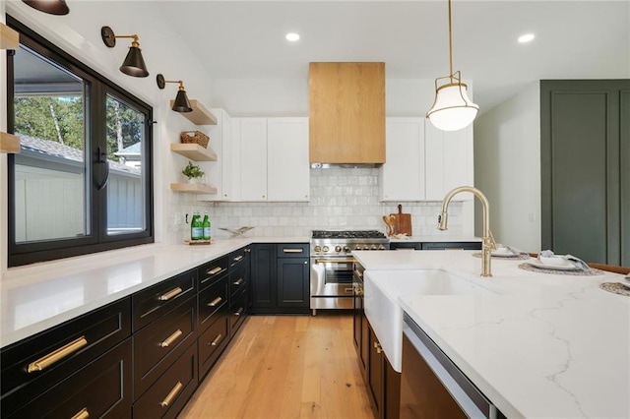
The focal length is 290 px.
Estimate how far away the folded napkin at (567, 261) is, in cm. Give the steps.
Opposite edges: (539, 256), (589, 267)
Real size ≈ 24.5 cm
Apparent size = √((589 - 539)² + (267 - 256)²) = 51 px
Depth = focal length · real size / apparent size = 290 · 24.5 / 51 = 139.3 cm
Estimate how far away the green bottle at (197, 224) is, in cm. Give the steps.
Opposite edges: (196, 212), (196, 240)
Real size ≈ 28.0 cm
Apparent size = 240 - 212 = 28 px
Depth = focal length · real size / apparent size = 290 · 28.0 / 28 = 290.0 cm
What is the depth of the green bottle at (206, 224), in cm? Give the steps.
Opposite edges: (206, 212), (207, 240)
Real size ≈ 29.0 cm
Apparent size = √((207 - 206)² + (240 - 212)²) = 28 px
Depth = focal length · real size / apparent size = 290 · 29.0 / 28 = 300.4 cm
